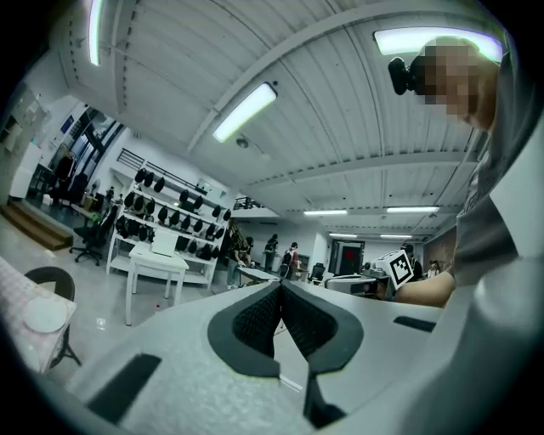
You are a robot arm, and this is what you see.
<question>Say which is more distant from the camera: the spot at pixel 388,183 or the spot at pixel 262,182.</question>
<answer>the spot at pixel 262,182</answer>
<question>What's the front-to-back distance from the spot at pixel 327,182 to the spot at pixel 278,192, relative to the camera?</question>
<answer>103 centimetres</answer>
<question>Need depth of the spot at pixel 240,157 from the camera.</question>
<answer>264 centimetres</answer>
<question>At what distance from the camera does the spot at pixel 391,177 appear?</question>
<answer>195 centimetres</answer>
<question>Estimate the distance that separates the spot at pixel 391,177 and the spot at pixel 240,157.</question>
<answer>314 centimetres</answer>
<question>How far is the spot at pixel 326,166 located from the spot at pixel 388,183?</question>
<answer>138 centimetres</answer>
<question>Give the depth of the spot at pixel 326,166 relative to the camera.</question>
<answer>227 centimetres</answer>
